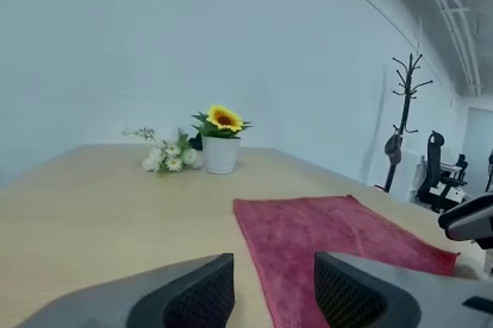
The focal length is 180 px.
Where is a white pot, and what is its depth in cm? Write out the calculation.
Position in the image: (222, 151)
Edge pixels: (204, 155), (236, 156)
Size in pixels = sqrt((236 - 204)^2 + (156 - 155)^2) = 32 px
True size ≈ 8.3 cm
Depth = focal length * true size / size in pixels = 180 * 8.3 / 32 = 46.7 cm
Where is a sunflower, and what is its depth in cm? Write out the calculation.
Position in the image: (222, 118)
Edge pixels: (209, 110), (241, 129)
Size in pixels = sqrt((241 - 209)^2 + (129 - 110)^2) = 37 px
True size ≈ 9.4 cm
Depth = focal length * true size / size in pixels = 180 * 9.4 / 37 = 45.7 cm
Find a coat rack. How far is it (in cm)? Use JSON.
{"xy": [393, 145], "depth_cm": 134.3}
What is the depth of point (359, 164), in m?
1.524
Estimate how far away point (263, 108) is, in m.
0.977
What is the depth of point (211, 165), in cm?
45.4
